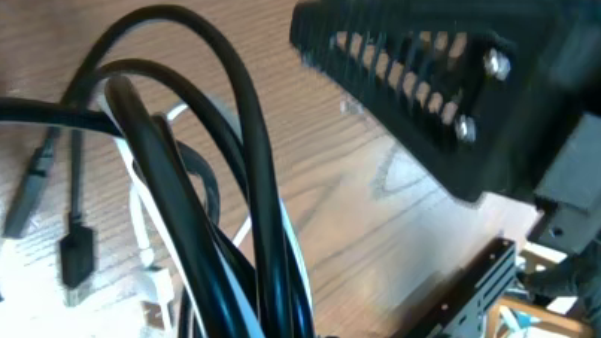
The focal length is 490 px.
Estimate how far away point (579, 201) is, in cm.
12.7
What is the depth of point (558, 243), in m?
0.14
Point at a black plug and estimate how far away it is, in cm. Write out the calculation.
Position in the image: (26, 201)
Opposite edges: (9, 237), (49, 149)
Span in the image = √((49 − 9)² + (237 − 149)²) = 97 px
Physical span ≈ 4.4 cm
Depth = focal length × physical span / span in the image = 490 × 4.4 / 97 = 22.2 cm
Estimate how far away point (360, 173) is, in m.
0.39
